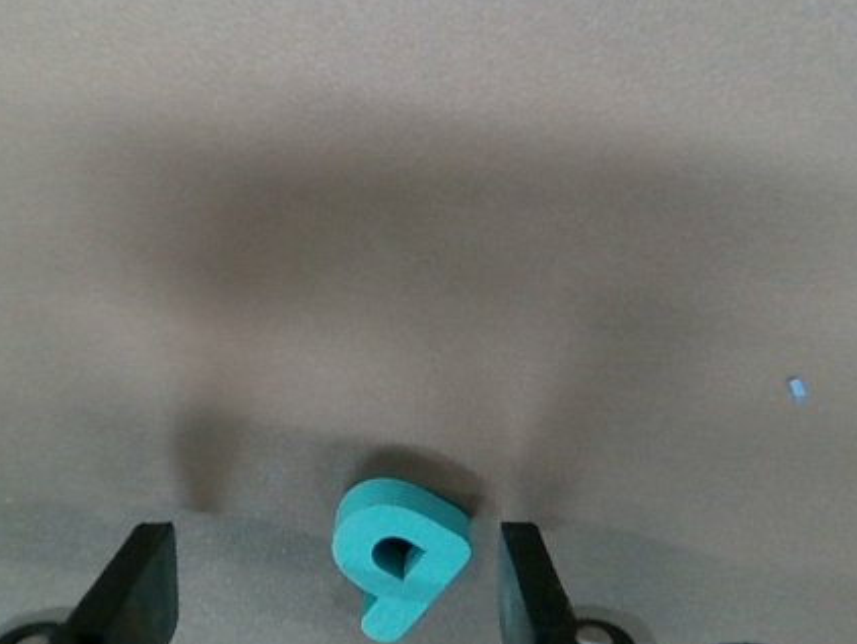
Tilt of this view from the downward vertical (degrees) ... 24 degrees
